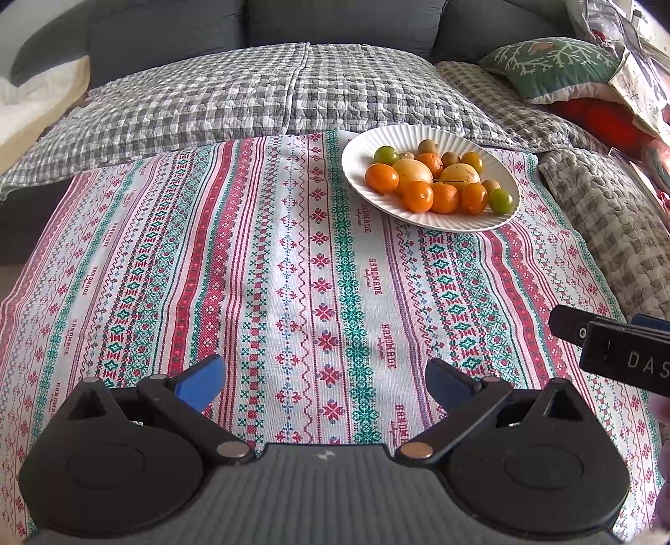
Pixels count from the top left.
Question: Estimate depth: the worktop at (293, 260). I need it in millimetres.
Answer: It's roughly 287 millimetres from the lens.

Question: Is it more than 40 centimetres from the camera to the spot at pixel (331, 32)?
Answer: Yep

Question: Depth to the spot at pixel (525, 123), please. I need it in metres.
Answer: The camera is 0.410 metres from the spot at pixel (525, 123).

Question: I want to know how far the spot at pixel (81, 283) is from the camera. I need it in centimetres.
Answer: That's 27.3 centimetres.

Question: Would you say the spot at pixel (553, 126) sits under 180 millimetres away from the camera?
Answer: Nope

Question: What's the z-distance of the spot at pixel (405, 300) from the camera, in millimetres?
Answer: Close to 264 millimetres.

